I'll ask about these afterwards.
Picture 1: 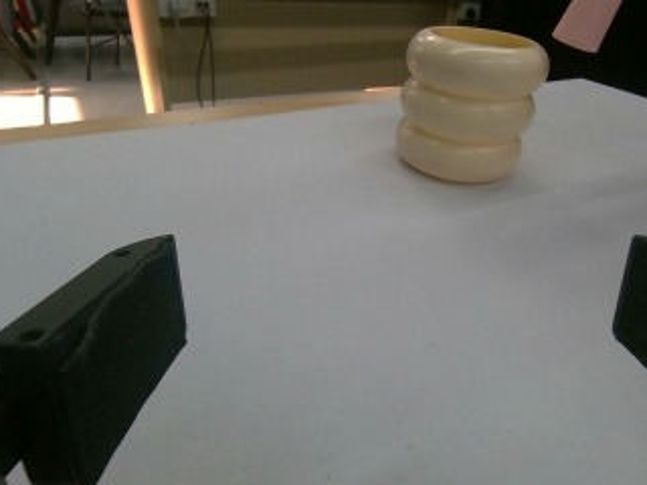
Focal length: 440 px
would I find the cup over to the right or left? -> right
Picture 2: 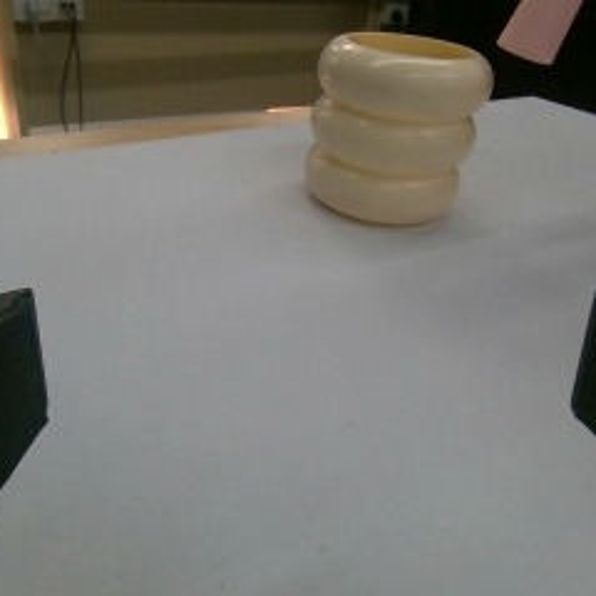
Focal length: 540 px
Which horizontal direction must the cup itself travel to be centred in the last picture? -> left
